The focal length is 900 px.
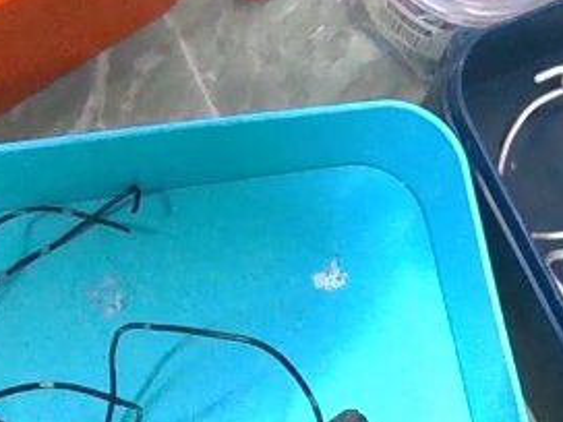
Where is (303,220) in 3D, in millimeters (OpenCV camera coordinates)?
(8, 3, 287)

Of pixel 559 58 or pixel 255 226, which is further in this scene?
pixel 559 58

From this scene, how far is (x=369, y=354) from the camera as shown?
0.908ft

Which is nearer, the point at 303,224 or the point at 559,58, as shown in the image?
the point at 303,224

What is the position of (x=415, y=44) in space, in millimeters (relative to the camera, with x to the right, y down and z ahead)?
(41, -51, 281)

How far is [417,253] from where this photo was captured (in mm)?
287

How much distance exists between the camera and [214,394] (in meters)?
0.270

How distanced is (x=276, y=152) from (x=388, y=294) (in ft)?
0.184

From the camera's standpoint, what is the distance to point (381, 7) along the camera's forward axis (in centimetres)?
27.9

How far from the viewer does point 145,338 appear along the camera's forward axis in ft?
0.896

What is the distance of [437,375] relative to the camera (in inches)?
10.88

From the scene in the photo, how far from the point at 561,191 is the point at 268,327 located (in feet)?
0.358

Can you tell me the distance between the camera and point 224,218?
0.285 meters

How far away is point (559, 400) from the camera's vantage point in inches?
9.85

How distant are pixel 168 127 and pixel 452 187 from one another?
74 millimetres

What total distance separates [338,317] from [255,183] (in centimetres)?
4.8

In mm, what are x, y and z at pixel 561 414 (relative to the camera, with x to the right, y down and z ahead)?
(83, 61, 256)

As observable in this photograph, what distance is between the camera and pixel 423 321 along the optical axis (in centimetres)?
28.1

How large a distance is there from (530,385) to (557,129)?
9.1 cm

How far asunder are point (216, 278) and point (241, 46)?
75 millimetres
